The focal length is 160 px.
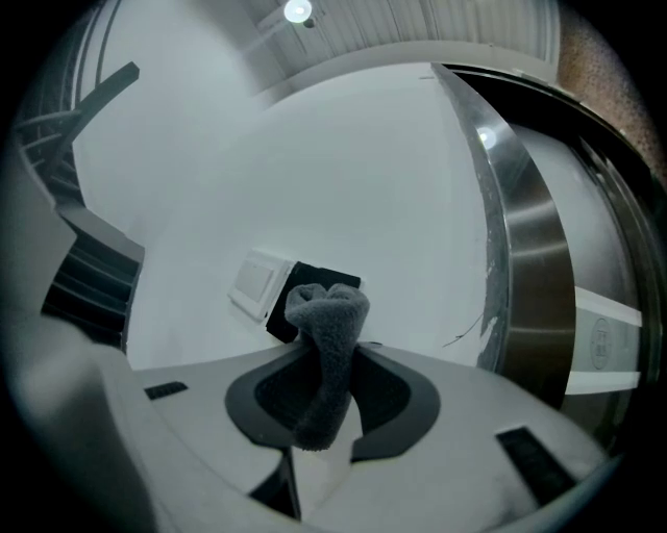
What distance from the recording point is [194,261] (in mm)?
290

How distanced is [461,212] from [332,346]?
159mm

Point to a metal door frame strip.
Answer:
(518,250)

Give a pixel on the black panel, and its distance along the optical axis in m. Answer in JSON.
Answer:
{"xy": [278, 316], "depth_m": 0.144}

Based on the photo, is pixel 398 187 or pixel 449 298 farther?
pixel 398 187

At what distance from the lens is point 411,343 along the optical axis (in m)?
0.10

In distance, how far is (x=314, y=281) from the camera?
14.4cm

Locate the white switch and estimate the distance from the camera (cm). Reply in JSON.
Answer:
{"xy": [256, 283], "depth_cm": 17.5}

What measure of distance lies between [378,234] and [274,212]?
16.6cm

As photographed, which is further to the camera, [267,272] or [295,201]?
[295,201]

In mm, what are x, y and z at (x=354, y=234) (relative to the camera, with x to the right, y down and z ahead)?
(21, -28, 157)

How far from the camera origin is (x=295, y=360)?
7.3 centimetres

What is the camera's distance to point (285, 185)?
25.4 centimetres

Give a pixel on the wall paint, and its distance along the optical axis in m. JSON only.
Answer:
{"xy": [464, 325], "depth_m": 0.089}

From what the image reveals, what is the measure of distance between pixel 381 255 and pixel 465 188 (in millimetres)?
120

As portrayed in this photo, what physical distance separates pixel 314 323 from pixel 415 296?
8.0cm

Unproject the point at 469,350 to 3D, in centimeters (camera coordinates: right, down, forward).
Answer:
(9.4, 6.1, 8.0)

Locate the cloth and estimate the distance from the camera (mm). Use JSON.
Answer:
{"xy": [325, 355], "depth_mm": 85}

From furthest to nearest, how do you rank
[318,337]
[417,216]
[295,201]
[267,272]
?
[295,201], [267,272], [417,216], [318,337]

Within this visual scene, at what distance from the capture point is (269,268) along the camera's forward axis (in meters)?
0.18

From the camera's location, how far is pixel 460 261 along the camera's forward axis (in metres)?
0.11

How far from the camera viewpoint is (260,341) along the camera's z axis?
14.7 centimetres
